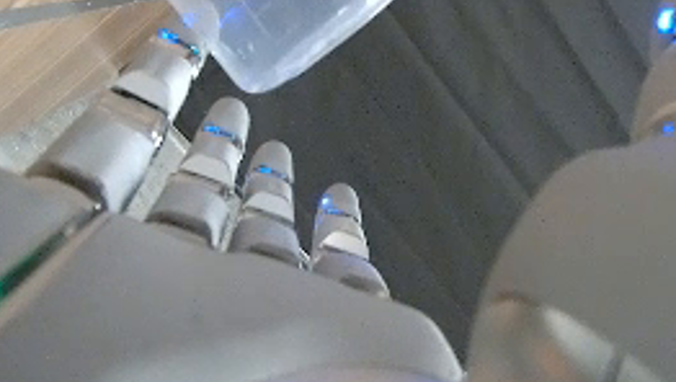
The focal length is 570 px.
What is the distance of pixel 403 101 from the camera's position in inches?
37.59

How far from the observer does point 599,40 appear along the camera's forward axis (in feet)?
3.01

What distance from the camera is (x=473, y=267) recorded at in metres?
1.12

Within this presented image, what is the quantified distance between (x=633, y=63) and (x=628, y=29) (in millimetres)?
58

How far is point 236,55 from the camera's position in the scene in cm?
14.4

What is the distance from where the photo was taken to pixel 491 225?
1.07 meters

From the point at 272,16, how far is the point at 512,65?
0.87m

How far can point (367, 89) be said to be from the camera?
0.94 meters

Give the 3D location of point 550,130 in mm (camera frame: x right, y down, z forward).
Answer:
(383, -102, 991)

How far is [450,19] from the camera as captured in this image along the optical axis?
0.89 meters

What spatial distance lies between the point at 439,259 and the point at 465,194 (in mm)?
135

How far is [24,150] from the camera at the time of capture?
2.062 ft

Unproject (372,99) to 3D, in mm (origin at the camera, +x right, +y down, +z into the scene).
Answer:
(62, -146, 950)

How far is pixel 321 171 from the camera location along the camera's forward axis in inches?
39.73

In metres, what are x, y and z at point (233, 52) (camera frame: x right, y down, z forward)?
(-0.026, -0.033, 0.144)
